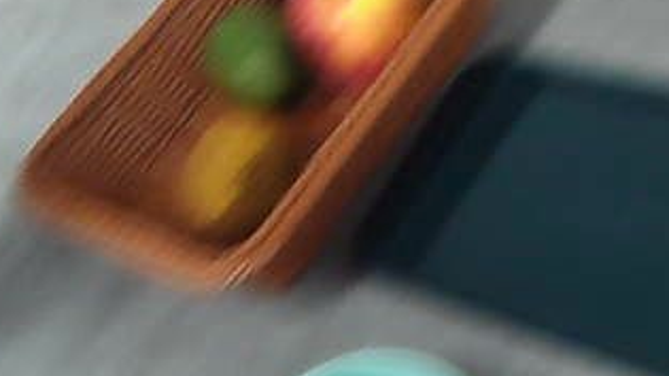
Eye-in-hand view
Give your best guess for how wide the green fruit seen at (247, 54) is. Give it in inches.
about 1.9 inches
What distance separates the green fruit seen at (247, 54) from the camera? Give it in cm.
about 53.6 centimeters
